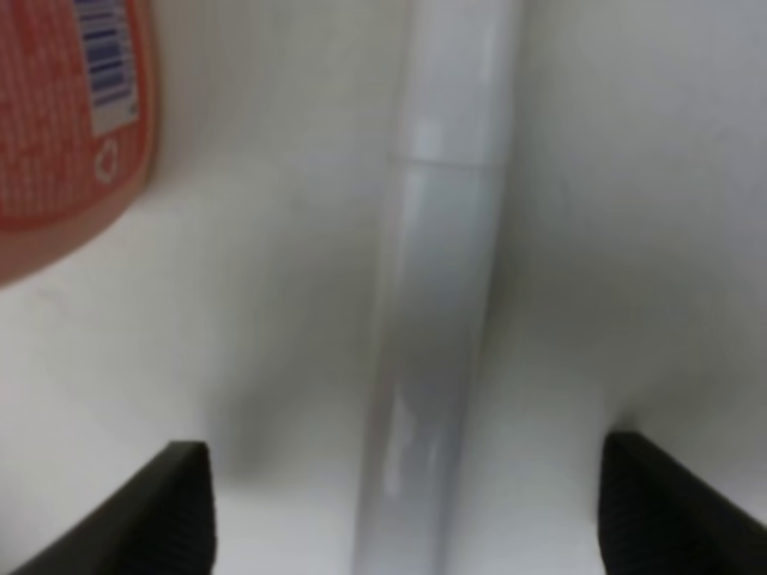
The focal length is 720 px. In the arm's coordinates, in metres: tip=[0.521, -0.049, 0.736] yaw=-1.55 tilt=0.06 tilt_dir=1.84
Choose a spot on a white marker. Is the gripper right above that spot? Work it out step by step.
White marker: at (444, 300)
Where the gripper would land: (412, 443)
Error right in the image: about 0.005 m
Error up in the image: about 0.027 m
Image right, in the arm's axes = (cos(yaw), sin(yaw)) = (cos(-1.55), sin(-1.55)) = (0.021, -1.000)
Image up, in the arm's axes = (-sin(yaw), cos(yaw)) = (1.000, 0.021)
Move = error right * image right + error up * image up = 0.005 * (0.021, -1.000) + 0.027 * (1.000, 0.021) = (0.027, -0.004) m
Target = tip + move = (0.521, -0.049) + (0.027, -0.004) = (0.548, -0.053) m
Length of the move = sqrt(0.027^2 + (-0.004)^2) = 0.027 m
Lined up (within 0.02 m)? 0.027 >= 0.02, so no
